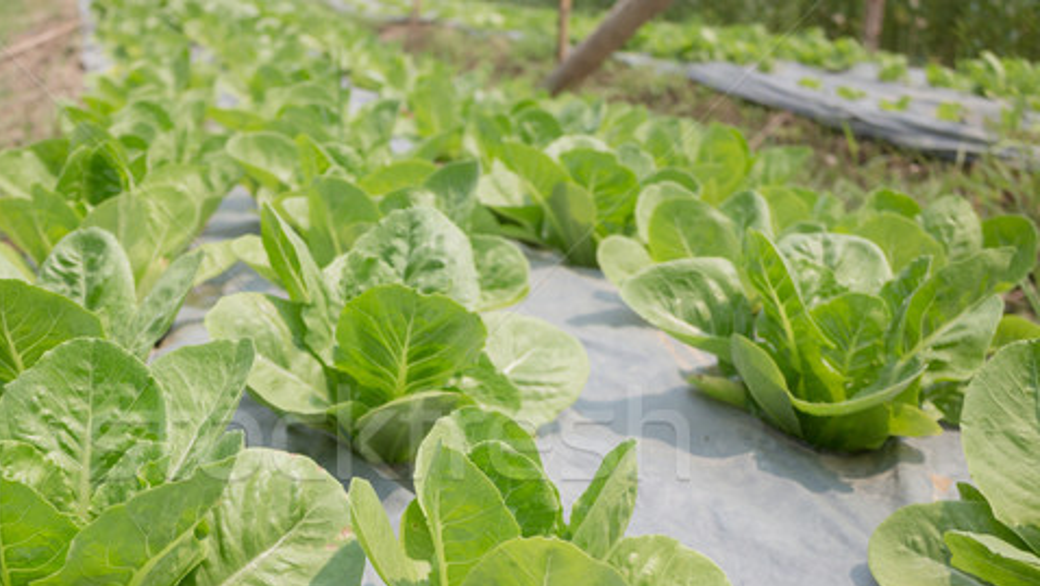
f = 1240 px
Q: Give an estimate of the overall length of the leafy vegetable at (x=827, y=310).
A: 29.0 cm end to end.
